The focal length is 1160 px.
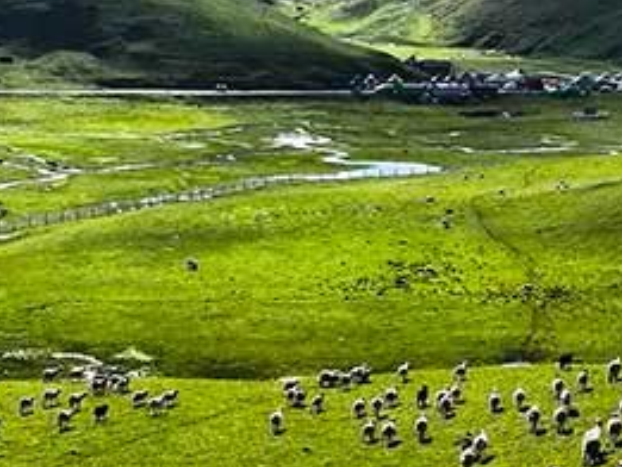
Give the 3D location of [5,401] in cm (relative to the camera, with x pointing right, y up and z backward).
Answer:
(-1848, -1025, -6831)

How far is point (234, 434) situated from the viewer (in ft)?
191

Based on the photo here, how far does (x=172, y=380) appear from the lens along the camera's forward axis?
7227cm

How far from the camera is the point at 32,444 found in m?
58.6

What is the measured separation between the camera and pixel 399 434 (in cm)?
5538

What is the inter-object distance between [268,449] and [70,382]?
22.5m

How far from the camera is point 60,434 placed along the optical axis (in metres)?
60.1

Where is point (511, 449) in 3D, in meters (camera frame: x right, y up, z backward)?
(8.14, -9.13, -50.74)

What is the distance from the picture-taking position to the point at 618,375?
203ft

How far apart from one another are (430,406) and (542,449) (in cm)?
1087

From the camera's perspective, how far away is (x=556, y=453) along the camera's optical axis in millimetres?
49163

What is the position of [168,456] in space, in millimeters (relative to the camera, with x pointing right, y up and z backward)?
(-6953, -10880, -55802)

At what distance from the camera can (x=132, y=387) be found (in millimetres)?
68744

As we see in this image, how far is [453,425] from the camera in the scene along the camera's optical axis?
56094 mm

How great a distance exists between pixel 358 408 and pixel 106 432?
43.3 feet
